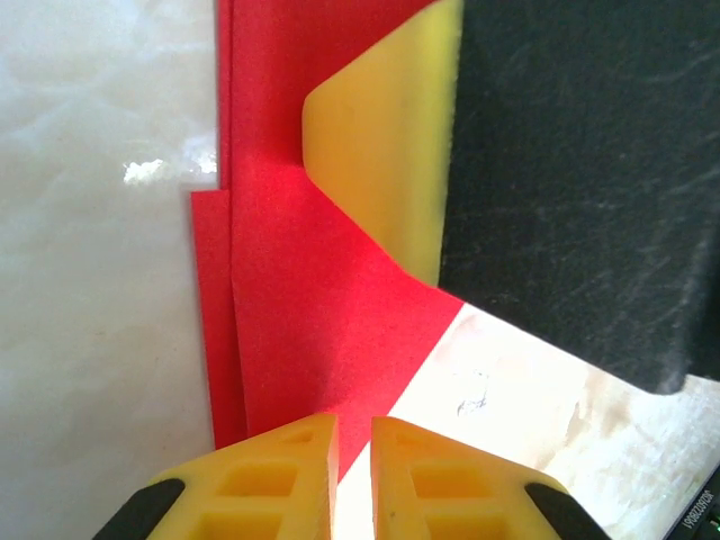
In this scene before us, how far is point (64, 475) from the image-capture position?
74 millimetres

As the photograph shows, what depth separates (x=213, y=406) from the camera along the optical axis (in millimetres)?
87

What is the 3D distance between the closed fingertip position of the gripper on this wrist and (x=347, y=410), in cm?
1.4

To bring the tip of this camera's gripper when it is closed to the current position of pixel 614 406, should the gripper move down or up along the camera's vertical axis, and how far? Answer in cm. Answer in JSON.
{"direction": "down", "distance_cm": 2.8}

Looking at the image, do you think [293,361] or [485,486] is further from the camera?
[293,361]

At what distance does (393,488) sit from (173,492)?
0.03 m

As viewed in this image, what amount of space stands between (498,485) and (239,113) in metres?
0.07

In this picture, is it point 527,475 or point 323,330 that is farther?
point 323,330

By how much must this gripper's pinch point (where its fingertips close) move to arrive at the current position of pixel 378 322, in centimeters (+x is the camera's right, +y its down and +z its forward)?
(0.5, -2.3, 1.4)

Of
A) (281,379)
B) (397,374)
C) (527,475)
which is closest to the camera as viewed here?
(527,475)

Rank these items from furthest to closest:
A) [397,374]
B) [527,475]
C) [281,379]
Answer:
[397,374], [281,379], [527,475]

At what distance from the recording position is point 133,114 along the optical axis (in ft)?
0.23

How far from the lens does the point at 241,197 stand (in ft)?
0.27

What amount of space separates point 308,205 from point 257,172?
0.01m

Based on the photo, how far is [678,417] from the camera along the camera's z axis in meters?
0.27

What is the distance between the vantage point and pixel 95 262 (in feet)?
0.23

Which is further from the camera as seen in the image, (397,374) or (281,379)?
(397,374)

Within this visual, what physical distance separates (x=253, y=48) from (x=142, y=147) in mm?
26

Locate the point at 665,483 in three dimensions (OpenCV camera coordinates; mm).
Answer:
(200, 134, 281)

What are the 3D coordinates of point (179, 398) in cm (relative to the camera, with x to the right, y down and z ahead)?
(-3.3, 2.4, 8.3)

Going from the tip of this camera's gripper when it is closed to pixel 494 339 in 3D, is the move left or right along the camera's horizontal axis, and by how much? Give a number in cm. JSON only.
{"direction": "right", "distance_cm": 4.3}

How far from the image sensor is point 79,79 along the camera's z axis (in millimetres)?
64

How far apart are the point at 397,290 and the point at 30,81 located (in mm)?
80

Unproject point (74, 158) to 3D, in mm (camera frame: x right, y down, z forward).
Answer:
(-42, -17, 66)

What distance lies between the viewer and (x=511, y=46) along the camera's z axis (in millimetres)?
40

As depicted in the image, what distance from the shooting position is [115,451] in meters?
0.08
